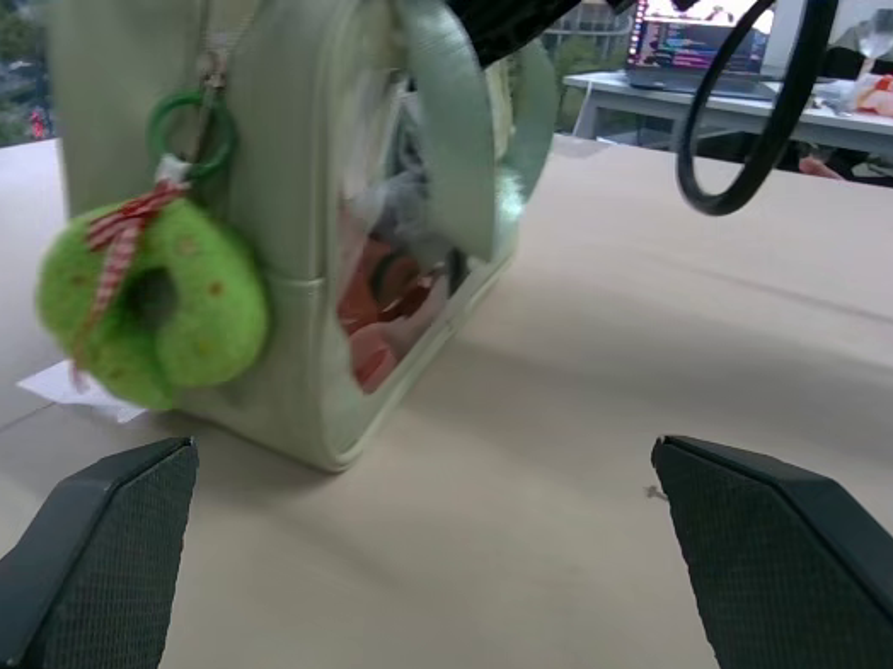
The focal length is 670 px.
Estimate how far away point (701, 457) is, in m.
0.092
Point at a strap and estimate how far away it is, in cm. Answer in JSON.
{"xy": [493, 205], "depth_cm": 20.6}
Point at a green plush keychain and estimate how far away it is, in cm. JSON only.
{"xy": [201, 332], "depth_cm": 18.5}
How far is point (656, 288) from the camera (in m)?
0.374
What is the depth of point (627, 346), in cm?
31.5
